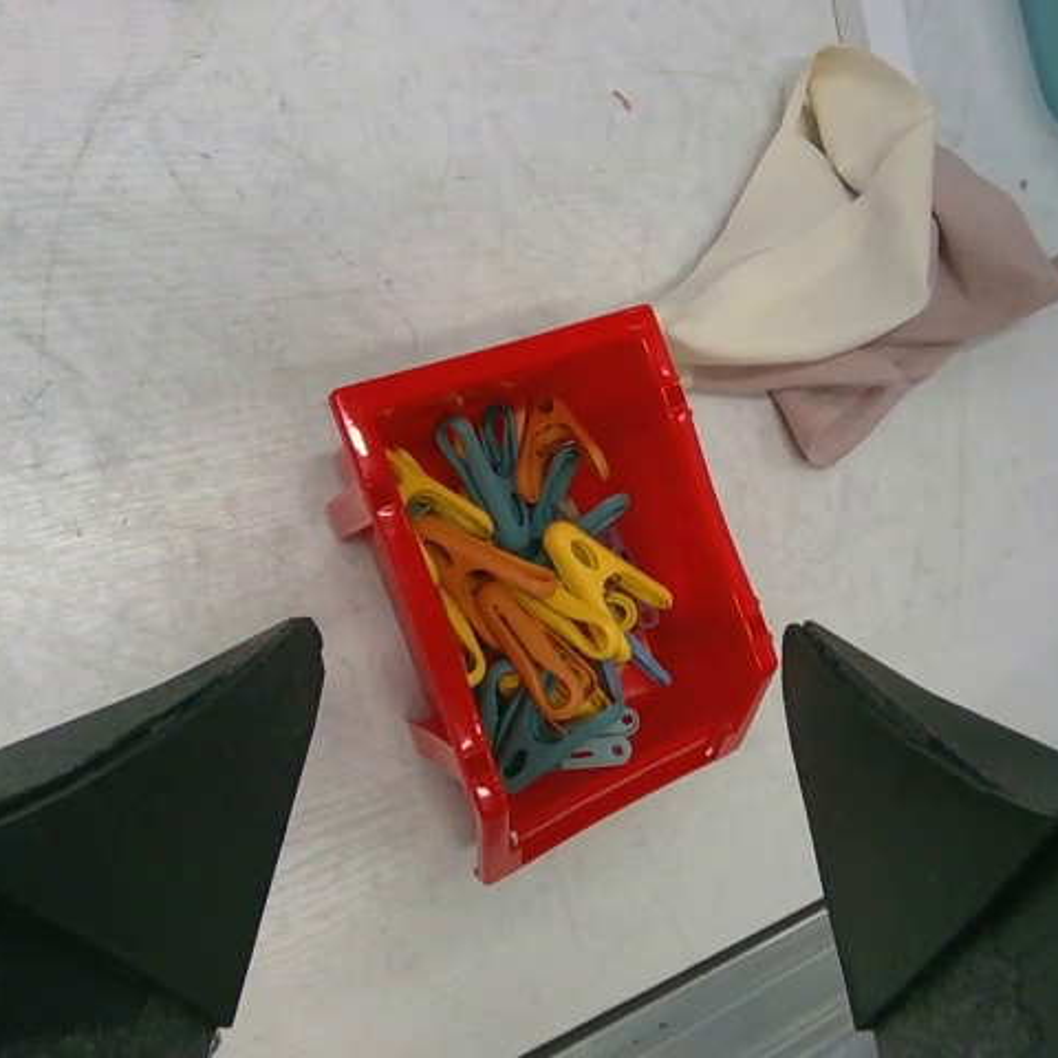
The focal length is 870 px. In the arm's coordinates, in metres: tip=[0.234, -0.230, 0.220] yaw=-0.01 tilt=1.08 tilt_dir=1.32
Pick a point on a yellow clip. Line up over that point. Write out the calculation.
Yellow clip: pixel (585, 563)
Going straight down, the gripper lands at: (353, 649)
Offset right in the picture ≈ 0.079 m
Offset up in the picture ≈ 0.034 m
Picture right, in the arm's axes = (cos(yaw), sin(yaw)) = (cos(-0.01), sin(-0.01)) = (1.000, -0.010)
Picture up, in the arm's axes = (-sin(yaw), cos(yaw)) = (0.010, 1.000)
Move = offset right × picture right + offset up × picture up = 0.079 × (1.000, -0.010) + 0.034 × (0.010, 1.000) = (0.079, 0.033) m
New position = tip + move = (0.234, -0.230) + (0.079, 0.033) = (0.313, -0.197) m
Distance to move = √(0.079² + 0.033²) = 0.086 m
Lined up before the move (within 0.02 m)? 0.086 ≥ 0.02, so no
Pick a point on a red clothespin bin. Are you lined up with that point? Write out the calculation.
Red clothespin bin: pixel (605, 364)
Going straight down, the gripper lands at: (353, 649)
Offset right in the picture ≈ 0.074 m
Offset up in the picture ≈ 0.104 m
Picture right, in the arm's axes = (cos(yaw), sin(yaw)) = (cos(-0.01), sin(-0.01)) = (1.000, -0.010)
Picture up, in the arm's axes = (-sin(yaw), cos(yaw)) = (0.010, 1.000)
Move = offset right × picture right + offset up × picture up = 0.074 × (1.000, -0.010) + 0.104 × (0.010, 1.000) = (0.075, 0.103) m
New position = tip + move = (0.234, -0.230) + (0.075, 0.103) = (0.309, -0.127) m
Distance to move = √(0.075² + 0.103²) = 0.127 m
Lined up (within 0.02 m)? 0.127 ≥ 0.02, so no
